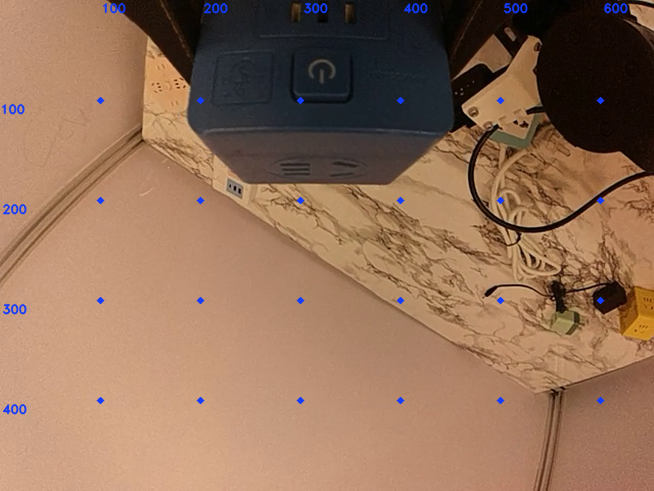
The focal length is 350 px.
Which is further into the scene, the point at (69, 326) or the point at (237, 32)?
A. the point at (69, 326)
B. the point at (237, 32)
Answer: A.
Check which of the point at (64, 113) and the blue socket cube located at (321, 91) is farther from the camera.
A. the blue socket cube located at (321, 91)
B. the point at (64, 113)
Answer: B.
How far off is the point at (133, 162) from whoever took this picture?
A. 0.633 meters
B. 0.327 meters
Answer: A.
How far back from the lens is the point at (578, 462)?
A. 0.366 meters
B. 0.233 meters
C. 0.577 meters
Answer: C.
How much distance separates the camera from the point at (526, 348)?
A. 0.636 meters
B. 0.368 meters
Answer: A.
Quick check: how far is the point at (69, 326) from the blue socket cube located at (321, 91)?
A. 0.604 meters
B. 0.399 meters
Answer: A.
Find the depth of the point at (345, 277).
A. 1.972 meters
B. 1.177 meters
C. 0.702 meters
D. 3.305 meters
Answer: C.
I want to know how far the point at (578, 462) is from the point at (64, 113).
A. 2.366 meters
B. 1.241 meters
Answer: B.
